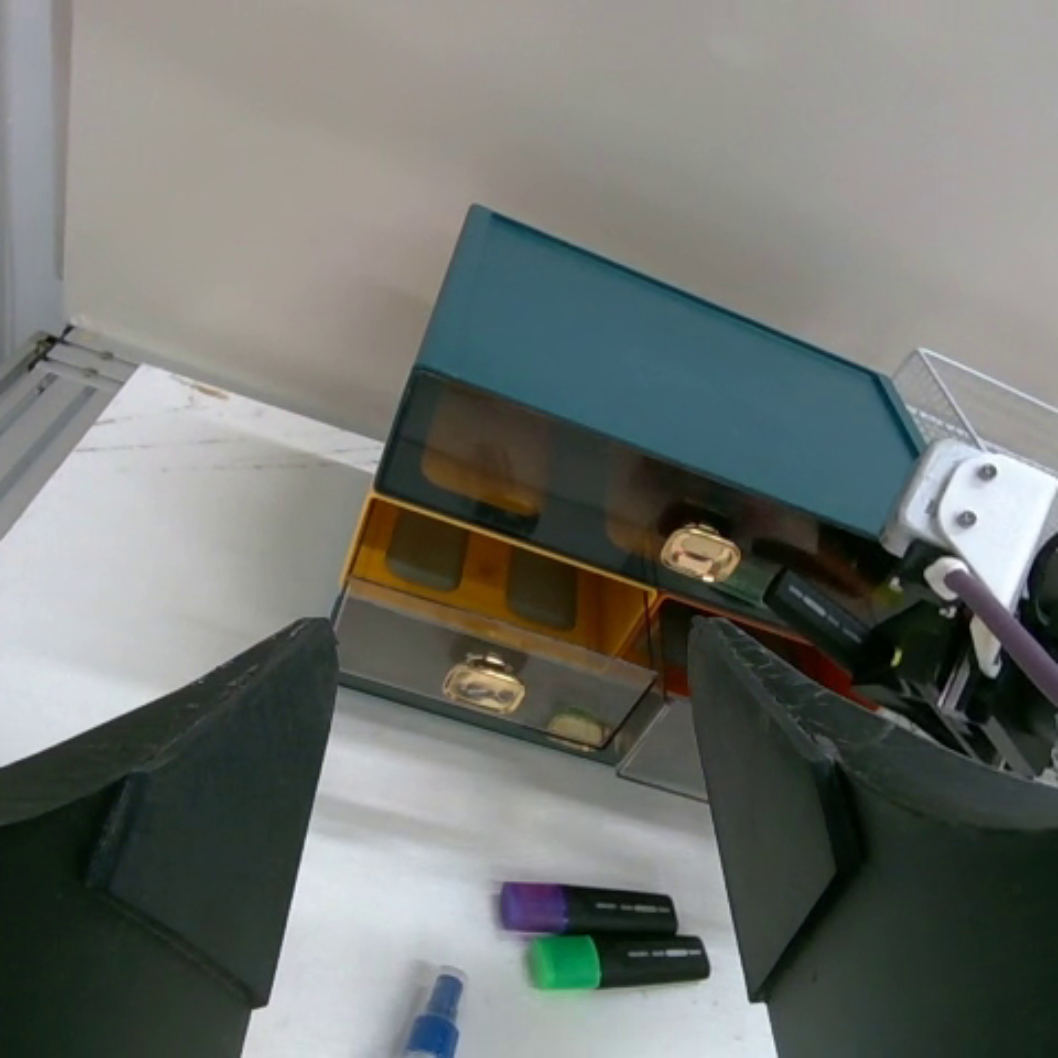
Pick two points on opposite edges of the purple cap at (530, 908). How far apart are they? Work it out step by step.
Real size ≈ 3.6 cm
Edge pixels: (501, 908), (567, 908)
Size in pixels = 567 - 501 = 66 px
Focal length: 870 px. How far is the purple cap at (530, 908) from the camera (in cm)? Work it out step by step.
Depth = focal length * real size / size in pixels = 870 * 3.6 / 66 = 47.5 cm
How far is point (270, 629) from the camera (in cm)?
54.5
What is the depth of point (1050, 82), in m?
0.57
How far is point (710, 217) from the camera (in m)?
0.64
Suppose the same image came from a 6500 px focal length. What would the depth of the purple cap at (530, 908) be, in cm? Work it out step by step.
Depth = focal length * real size / size in pixels = 6500 * 3.6 / 66 = 354.5 cm
